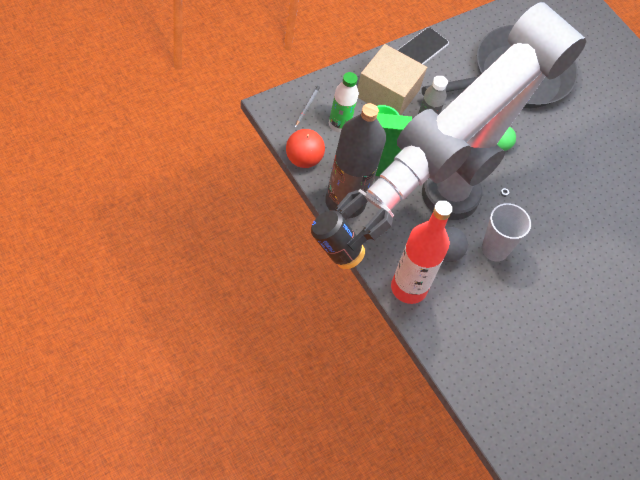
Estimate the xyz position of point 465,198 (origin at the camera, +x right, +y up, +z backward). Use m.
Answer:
(0.308, 0.088, -2.090)

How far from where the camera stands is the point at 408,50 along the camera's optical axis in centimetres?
232.3

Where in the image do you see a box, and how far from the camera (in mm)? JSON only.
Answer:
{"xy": [391, 79], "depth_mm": 2173}

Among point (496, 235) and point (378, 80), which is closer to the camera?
point (496, 235)

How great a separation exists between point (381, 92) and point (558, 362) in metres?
0.698

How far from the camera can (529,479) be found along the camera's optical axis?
183.0cm

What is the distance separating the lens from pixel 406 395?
274.3 centimetres

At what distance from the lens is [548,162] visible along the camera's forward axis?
221.5 cm

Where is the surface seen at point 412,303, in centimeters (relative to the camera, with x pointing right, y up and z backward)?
(18.6, -12.8, -198.7)

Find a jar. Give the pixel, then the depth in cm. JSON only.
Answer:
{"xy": [336, 239], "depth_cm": 179.8}

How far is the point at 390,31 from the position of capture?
3430 millimetres

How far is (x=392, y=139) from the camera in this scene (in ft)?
6.633

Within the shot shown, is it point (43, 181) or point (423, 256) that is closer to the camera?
point (423, 256)

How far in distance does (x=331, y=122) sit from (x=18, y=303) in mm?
1118

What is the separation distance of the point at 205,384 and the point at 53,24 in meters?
1.367

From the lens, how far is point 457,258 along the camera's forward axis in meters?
2.010

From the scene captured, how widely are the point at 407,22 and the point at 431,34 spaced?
1137 mm

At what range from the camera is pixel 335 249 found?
1815mm

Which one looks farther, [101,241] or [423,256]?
[101,241]
